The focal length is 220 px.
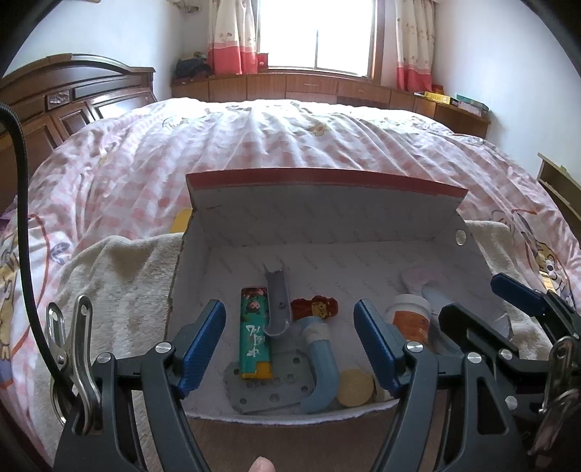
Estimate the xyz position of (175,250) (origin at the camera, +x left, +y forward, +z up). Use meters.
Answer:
(0.125, 0.219, -0.007)

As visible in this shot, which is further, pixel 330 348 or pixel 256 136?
pixel 256 136

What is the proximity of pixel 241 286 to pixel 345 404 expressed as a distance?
0.133 m

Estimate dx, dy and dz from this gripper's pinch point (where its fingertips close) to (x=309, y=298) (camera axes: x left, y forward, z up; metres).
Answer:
(-0.017, 0.062, -0.014)

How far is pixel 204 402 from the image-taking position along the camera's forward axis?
12.7 centimetres

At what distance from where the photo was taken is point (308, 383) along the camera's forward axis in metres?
0.139

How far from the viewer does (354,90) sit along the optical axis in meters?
1.849

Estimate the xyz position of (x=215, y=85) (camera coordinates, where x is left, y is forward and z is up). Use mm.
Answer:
(747, 1708, 1562)

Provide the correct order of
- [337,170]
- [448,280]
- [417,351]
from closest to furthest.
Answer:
[417,351]
[337,170]
[448,280]

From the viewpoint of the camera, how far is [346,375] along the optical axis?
0.139 m

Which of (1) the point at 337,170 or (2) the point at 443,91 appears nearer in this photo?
(1) the point at 337,170

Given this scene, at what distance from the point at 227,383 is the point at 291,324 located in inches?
2.78

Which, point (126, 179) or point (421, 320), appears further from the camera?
point (126, 179)

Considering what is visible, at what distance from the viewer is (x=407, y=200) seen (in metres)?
0.193

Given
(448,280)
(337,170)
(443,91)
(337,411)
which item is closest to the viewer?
(337,411)

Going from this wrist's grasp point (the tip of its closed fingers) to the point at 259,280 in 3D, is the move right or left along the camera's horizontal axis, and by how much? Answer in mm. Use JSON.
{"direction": "left", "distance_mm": 29}

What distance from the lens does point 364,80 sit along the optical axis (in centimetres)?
204.7

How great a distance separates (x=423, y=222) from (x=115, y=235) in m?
0.371

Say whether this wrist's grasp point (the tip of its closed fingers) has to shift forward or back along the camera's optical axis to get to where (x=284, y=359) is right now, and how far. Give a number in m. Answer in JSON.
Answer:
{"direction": "forward", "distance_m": 0.021}

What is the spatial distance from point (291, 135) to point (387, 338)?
1.313 feet

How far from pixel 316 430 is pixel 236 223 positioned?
0.189 metres

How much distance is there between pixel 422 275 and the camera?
21.2cm

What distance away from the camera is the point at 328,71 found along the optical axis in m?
2.033

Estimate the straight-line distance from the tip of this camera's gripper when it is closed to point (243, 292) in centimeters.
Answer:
6.6

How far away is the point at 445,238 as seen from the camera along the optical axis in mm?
225

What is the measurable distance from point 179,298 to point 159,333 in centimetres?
5.6

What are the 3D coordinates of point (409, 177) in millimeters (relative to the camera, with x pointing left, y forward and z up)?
(-106, 173, 59)
